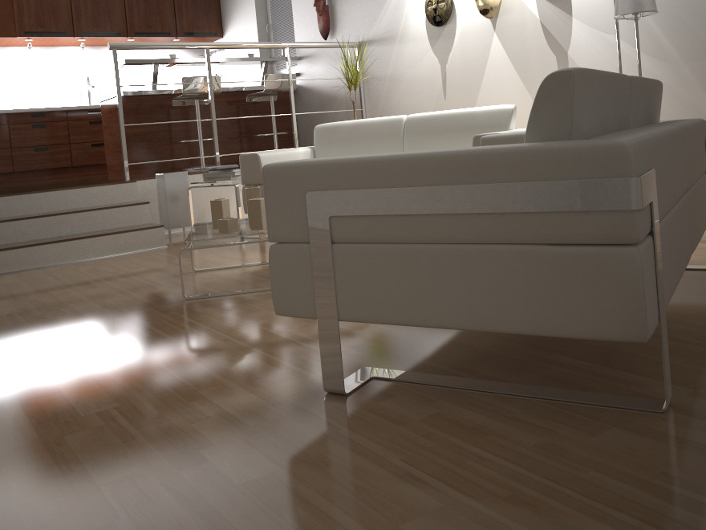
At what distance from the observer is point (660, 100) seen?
2.69 metres

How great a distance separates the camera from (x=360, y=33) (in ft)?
20.6

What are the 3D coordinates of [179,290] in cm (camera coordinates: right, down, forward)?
(-79, 11, 323)

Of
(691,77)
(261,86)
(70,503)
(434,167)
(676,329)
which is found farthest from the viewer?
(261,86)

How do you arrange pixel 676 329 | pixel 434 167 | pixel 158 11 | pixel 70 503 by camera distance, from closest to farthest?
pixel 70 503 → pixel 434 167 → pixel 676 329 → pixel 158 11

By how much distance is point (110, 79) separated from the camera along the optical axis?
8.51 meters

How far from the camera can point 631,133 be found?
1.52 metres

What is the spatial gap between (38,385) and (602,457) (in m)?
1.52

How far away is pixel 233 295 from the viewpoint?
303 cm

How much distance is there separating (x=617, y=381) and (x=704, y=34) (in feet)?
9.41

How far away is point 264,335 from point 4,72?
7066 millimetres

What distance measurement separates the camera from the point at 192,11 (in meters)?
8.37

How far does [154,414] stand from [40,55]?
7.60 m

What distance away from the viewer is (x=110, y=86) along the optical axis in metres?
8.53

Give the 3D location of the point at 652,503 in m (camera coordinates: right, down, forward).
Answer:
(0.48, 0.38, 1.21)

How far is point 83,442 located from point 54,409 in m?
0.27

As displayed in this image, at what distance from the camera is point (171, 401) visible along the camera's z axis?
72.5 inches

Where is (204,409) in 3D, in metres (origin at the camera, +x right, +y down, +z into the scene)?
(-0.36, 0.35, 1.77)

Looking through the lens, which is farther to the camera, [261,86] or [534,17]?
[261,86]

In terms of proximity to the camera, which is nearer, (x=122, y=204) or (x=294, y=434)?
(x=294, y=434)

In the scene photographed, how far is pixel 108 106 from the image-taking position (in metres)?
6.65

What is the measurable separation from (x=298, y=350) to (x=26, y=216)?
309 centimetres

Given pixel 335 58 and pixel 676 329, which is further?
pixel 335 58
